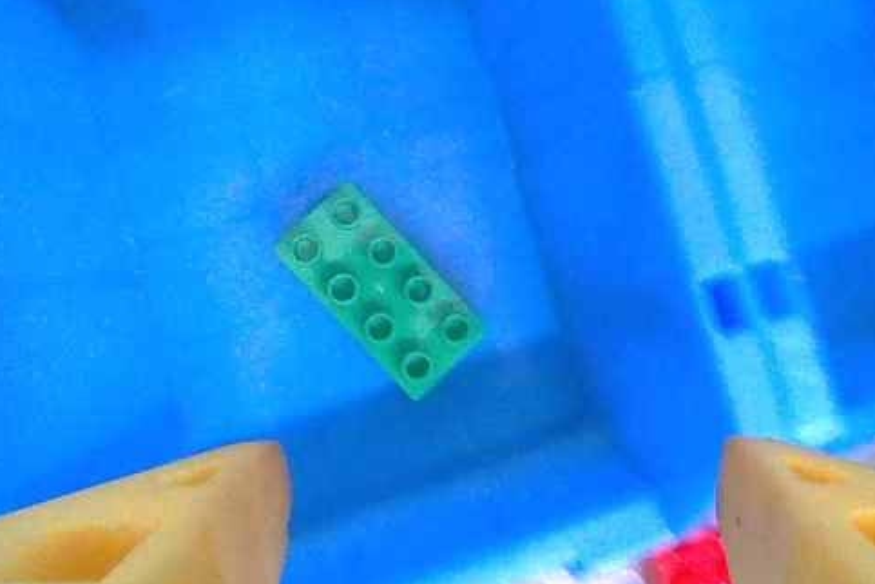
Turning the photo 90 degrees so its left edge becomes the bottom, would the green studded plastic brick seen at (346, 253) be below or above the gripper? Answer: below
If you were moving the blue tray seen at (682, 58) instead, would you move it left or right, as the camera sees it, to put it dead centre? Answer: left
